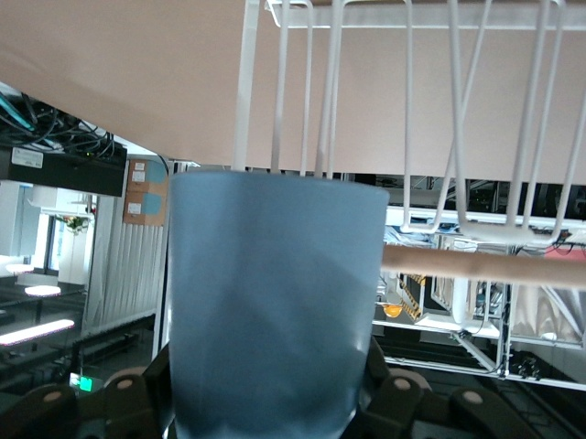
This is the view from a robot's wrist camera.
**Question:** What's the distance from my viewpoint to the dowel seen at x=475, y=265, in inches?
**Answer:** 6.5 inches

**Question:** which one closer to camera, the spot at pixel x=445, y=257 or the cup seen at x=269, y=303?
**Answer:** The cup seen at x=269, y=303

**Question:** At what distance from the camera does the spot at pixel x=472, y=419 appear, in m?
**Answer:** 0.096 meters

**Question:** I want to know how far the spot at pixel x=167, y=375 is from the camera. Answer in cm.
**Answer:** 12.8 centimeters

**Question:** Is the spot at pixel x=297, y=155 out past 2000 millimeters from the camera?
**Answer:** Nope

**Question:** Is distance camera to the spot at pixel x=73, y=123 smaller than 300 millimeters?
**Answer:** Nope

